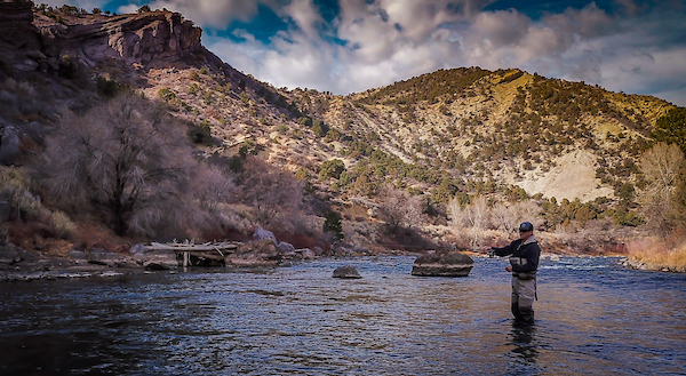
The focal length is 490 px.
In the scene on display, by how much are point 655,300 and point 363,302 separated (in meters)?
10.0

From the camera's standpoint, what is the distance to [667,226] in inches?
1548

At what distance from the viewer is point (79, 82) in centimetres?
6109

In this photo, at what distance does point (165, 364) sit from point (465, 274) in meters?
21.3

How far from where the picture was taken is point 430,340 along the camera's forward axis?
9.68 meters

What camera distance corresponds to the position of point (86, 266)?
23.0 meters

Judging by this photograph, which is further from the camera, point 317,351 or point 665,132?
point 665,132

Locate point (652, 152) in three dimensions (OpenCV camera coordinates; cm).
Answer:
(2769, -317, 4403)

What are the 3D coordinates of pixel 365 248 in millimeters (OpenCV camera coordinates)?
(2702, 7344, 59594)

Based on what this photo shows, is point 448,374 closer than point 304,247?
Yes

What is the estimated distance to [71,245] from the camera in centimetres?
2603

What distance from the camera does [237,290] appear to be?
688 inches

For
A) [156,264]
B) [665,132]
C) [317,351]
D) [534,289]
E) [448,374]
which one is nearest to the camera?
[448,374]

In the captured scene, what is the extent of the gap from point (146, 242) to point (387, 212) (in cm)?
4968

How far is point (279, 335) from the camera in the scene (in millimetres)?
9898

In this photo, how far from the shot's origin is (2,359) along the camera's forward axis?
7273 millimetres

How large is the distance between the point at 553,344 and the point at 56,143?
1258 inches

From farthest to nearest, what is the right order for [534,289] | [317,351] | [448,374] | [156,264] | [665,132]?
[665,132] → [156,264] → [534,289] → [317,351] → [448,374]

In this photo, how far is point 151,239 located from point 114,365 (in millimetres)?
27622

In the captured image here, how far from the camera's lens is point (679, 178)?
126 feet

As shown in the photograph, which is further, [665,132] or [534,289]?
[665,132]

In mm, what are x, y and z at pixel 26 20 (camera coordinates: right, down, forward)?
(-36908, -19622, 57406)

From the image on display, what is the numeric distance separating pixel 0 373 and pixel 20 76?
55436 mm
